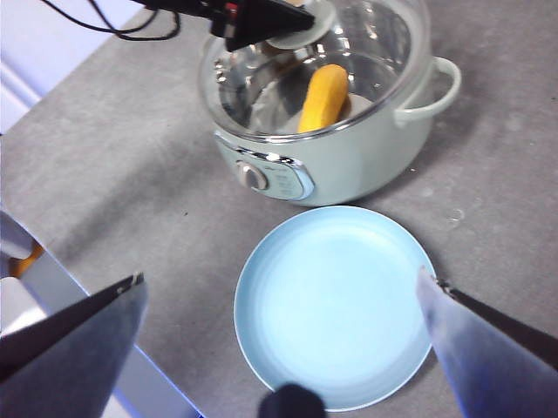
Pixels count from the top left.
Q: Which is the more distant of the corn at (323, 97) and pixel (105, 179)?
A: pixel (105, 179)
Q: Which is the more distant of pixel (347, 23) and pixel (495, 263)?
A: pixel (347, 23)
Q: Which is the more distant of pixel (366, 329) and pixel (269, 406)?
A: pixel (366, 329)
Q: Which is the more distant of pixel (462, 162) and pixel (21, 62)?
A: pixel (21, 62)
